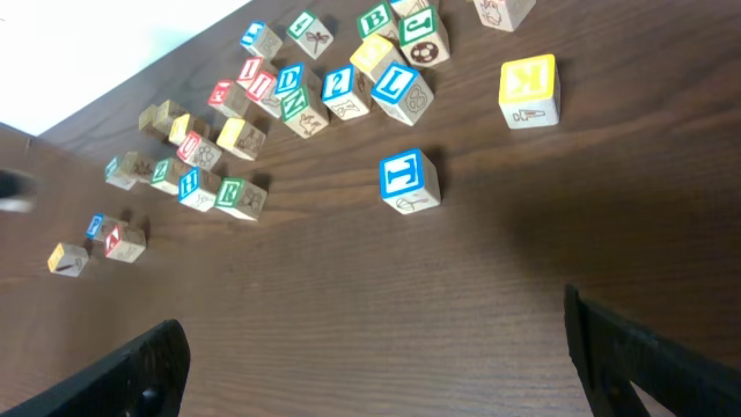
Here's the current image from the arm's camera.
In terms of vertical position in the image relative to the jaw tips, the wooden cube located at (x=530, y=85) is further up.
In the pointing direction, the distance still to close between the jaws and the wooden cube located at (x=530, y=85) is 16 cm.
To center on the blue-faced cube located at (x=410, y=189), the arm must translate right.
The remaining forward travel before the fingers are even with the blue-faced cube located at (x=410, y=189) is 15 cm.
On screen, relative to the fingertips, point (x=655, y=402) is lower.
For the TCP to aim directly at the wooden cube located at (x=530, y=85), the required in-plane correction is 9 cm right and 5 cm up.
